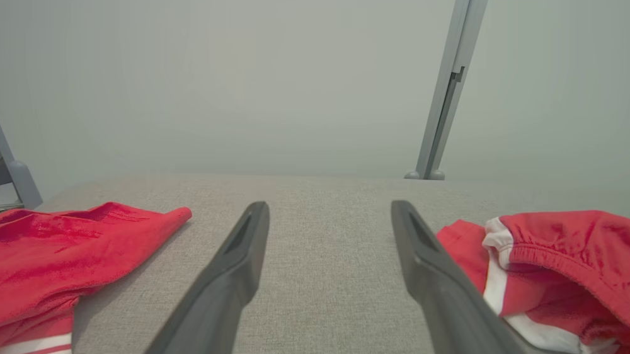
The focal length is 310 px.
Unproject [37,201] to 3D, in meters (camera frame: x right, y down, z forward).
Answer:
(-0.694, 0.061, 0.796)

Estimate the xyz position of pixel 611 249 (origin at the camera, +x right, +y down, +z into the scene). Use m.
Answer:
(0.223, 0.054, 0.209)

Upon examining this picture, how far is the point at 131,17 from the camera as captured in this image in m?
0.618

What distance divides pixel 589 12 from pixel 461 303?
884mm

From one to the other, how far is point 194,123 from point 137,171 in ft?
0.645

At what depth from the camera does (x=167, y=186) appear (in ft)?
1.444

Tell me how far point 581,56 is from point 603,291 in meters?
0.725

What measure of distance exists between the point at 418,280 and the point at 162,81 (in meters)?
0.729

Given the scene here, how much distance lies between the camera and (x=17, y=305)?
0.644 feet

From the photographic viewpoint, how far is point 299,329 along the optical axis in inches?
9.22

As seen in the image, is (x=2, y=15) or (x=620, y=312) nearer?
(x=620, y=312)

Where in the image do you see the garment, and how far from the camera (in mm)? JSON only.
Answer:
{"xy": [600, 268], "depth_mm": 202}

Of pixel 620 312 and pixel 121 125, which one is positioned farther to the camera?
pixel 121 125

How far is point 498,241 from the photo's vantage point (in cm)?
25.0

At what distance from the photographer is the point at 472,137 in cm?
76.5

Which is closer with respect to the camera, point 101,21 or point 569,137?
point 101,21

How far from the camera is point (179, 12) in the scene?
2.025 feet

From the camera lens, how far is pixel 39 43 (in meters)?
0.631
